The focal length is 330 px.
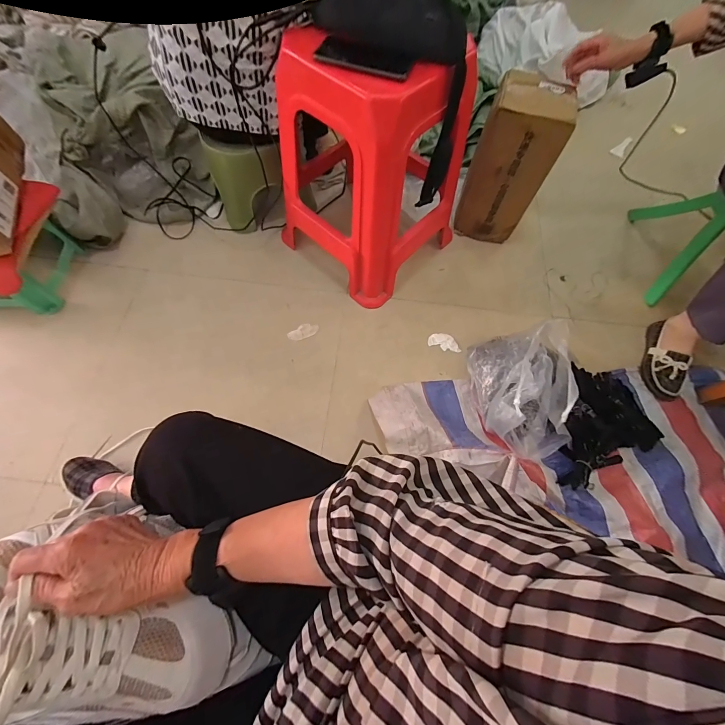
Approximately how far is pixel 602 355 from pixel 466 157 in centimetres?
77.2

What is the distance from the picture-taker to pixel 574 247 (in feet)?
3.47

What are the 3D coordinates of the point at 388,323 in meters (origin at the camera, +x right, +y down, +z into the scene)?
(0.072, -0.107, 0.909)

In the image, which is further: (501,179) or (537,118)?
(501,179)

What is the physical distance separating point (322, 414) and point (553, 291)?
2.585ft

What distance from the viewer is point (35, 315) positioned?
35.91 inches

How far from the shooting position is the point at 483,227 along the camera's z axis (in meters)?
1.01

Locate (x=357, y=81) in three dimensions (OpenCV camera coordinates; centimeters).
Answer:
(-0.9, -48.7, 56.7)

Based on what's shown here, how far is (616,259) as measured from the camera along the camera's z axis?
41.13 inches

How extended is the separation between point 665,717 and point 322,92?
796 millimetres

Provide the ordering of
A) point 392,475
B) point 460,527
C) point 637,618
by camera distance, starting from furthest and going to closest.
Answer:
1. point 392,475
2. point 460,527
3. point 637,618

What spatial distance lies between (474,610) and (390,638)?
0.12 metres

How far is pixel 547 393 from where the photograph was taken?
0.74 m

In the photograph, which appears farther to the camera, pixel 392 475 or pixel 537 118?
pixel 537 118

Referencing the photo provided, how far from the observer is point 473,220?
1.02m

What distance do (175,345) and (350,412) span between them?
0.51m

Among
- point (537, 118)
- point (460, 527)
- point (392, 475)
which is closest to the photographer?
point (460, 527)

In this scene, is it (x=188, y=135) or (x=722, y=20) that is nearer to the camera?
(x=722, y=20)

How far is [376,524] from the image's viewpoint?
263mm

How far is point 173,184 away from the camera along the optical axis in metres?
1.09

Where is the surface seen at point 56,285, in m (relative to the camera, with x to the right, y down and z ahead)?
(-0.866, -0.218, 0.925)

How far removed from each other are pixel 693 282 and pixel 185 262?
1.56 metres

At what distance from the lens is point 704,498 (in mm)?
752
